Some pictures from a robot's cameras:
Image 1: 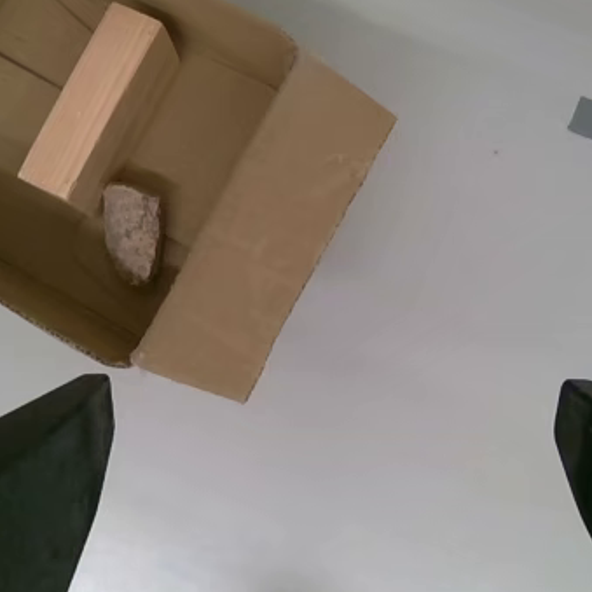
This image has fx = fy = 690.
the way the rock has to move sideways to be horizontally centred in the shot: right.
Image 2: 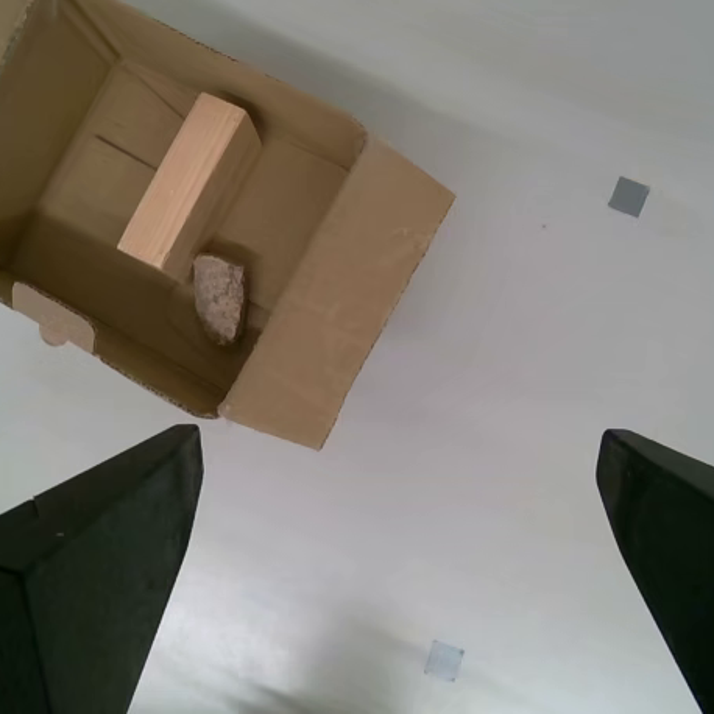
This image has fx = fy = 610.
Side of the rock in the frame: left.
